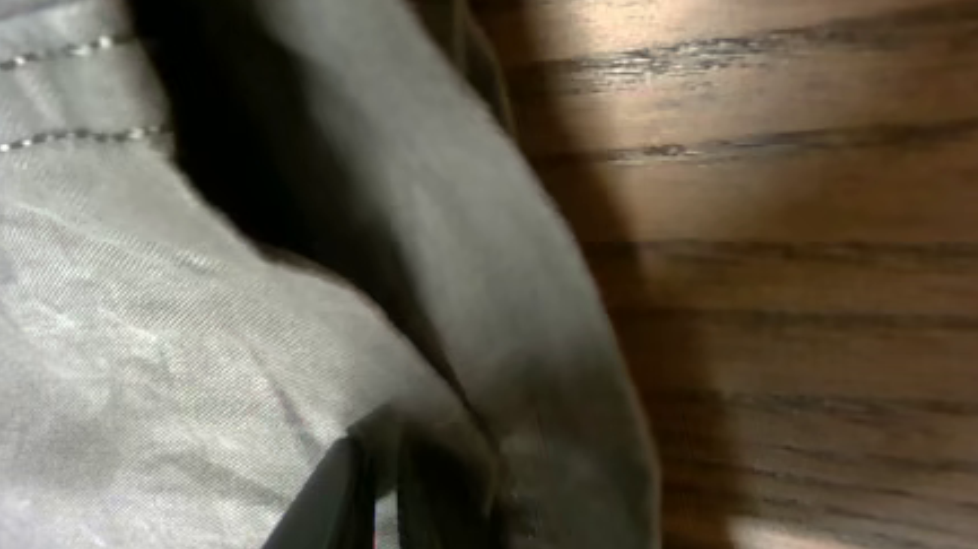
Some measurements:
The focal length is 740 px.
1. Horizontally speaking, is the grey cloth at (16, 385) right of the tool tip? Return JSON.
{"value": false}
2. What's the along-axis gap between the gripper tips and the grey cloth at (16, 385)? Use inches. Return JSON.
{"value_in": 1.5}
